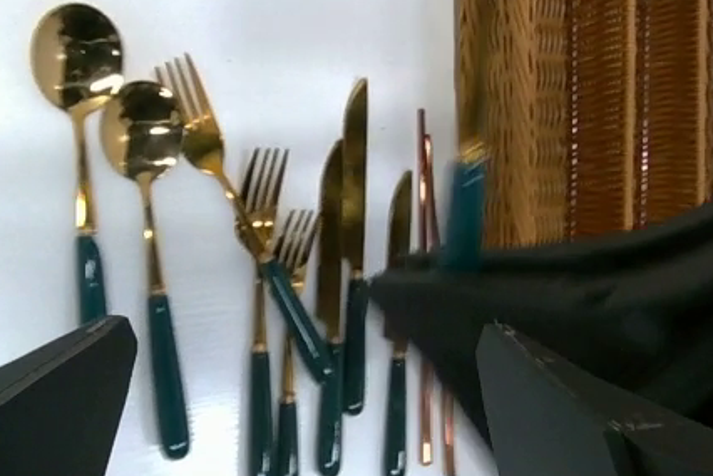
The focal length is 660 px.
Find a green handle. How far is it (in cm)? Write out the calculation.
Location: (171, 416)
Edges: (154, 293), (177, 458)
Apparent size = √((177 - 154)² + (458 - 293)²) = 167 px
True size ≈ 8.3 cm
Depth = focal length × true size / apparent size = 660 × 8.3 / 167 = 32.8 cm
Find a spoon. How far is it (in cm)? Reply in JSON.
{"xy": [76, 51], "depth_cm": 28.0}
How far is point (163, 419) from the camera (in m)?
0.32
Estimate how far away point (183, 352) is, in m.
0.34
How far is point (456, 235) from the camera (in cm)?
19.9
